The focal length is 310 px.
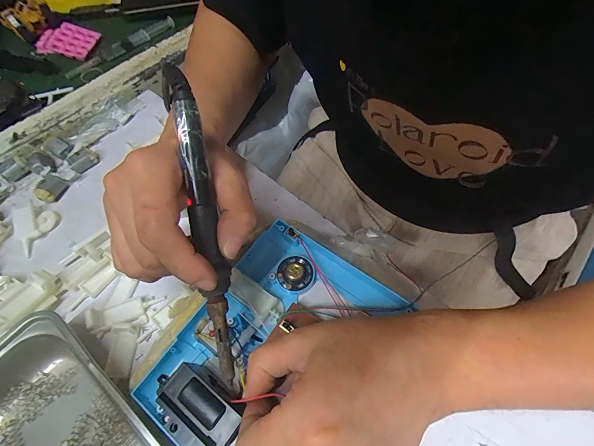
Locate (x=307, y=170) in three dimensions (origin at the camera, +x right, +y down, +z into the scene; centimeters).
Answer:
(1.4, -6.9, 41.1)

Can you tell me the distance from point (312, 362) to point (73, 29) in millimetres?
570

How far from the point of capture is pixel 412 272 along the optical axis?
1.211ft

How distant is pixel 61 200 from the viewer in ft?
1.091

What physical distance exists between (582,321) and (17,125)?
0.561 meters

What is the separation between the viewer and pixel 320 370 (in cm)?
15.1

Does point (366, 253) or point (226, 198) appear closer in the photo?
point (226, 198)

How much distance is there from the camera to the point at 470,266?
1.185 ft

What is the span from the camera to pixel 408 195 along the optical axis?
0.375m

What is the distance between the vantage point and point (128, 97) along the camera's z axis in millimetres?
399

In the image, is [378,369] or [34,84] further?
[34,84]

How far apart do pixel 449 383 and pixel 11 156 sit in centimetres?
46.3

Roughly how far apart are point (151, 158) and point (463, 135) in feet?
0.616

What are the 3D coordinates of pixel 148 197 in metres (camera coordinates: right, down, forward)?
(-0.075, -0.013, 0.156)

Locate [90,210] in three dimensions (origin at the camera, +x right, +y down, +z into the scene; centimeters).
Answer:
(-22.1, -1.3, 33.1)

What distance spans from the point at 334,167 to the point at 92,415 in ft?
1.105

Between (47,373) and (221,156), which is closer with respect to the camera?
(221,156)

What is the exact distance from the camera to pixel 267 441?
0.141 meters

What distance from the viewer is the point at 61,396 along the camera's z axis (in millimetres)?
238

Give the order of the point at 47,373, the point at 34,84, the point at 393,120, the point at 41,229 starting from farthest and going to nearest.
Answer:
the point at 34,84
the point at 41,229
the point at 47,373
the point at 393,120

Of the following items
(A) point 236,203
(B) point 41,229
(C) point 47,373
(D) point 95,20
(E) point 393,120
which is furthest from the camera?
(D) point 95,20

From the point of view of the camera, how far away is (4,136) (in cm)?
35.8

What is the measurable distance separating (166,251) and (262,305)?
0.331ft
